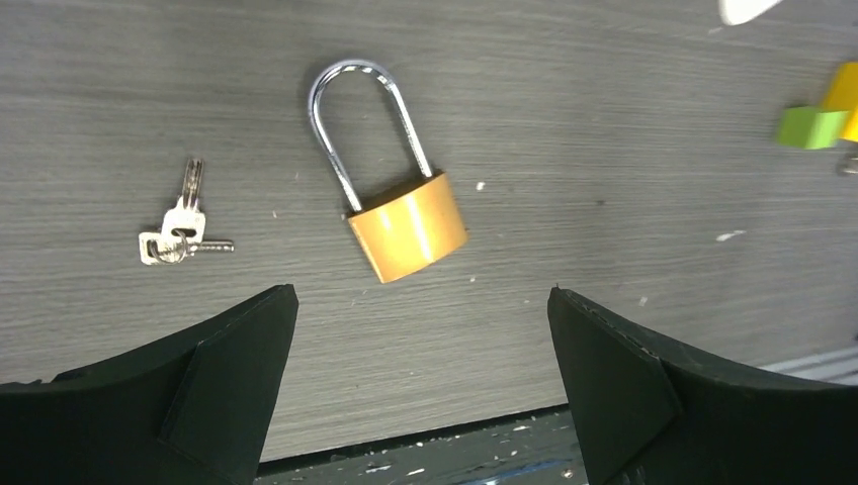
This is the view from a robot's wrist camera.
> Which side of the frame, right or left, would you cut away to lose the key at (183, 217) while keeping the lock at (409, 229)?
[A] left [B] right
A
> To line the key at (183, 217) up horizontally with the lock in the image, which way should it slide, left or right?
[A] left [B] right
B
